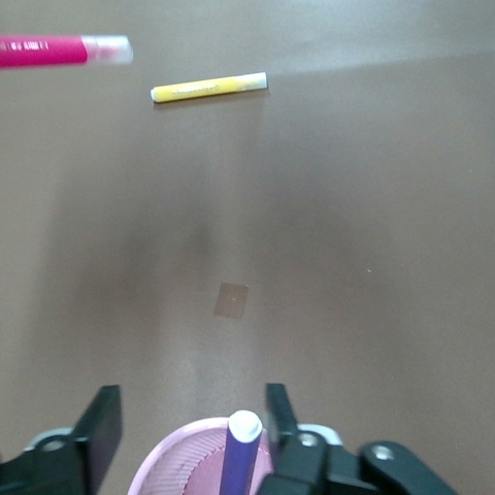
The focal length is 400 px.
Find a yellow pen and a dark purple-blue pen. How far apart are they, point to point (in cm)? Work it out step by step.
Yellow pen: at (208, 88), depth ≈ 45.3 cm
Dark purple-blue pen: at (240, 459), depth ≈ 14.1 cm
Gap across the image ≈ 26.0 cm
Depth gap = 45.3 − 14.1 = 31.2 cm
Distance = √(gap across the image² + depth gap²) = √(26.0² + 31.2²) = 40.6 cm
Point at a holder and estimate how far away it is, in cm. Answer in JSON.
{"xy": [179, 471], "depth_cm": 22.1}
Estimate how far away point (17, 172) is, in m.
0.441
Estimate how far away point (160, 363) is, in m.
0.313
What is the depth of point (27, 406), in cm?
31.0
